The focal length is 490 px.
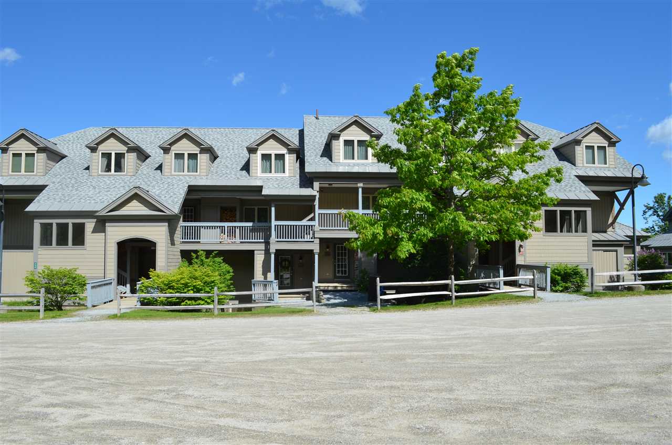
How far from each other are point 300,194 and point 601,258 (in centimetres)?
1842

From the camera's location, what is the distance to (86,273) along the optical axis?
85.3 ft

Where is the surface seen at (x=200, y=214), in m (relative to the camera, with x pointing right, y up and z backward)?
(-8.28, 0.48, -29.84)

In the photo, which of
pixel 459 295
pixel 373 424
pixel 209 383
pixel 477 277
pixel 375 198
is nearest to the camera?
pixel 373 424

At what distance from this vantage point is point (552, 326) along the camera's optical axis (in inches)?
515

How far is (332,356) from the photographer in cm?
1037

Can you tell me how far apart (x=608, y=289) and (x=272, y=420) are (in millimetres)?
23286

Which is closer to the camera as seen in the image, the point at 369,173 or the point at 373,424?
the point at 373,424

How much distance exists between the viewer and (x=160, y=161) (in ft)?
99.9

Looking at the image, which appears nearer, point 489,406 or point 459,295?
point 489,406

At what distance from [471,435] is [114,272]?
939 inches

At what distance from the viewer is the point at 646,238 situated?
33.2m

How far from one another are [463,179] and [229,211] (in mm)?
15679

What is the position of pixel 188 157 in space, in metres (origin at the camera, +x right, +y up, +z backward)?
(-8.90, 3.92, -29.34)

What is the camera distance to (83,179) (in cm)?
2864

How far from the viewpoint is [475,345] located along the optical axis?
1098cm

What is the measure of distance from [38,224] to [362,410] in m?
25.6

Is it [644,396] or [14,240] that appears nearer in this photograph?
[644,396]

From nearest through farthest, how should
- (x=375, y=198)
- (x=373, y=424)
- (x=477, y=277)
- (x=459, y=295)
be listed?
(x=373, y=424) < (x=459, y=295) < (x=477, y=277) < (x=375, y=198)

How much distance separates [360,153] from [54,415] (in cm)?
2369

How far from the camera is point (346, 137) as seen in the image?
28.9 meters

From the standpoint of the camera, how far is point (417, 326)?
1429 centimetres

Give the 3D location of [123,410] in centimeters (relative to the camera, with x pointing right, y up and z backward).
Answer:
(-313, -276, -717)
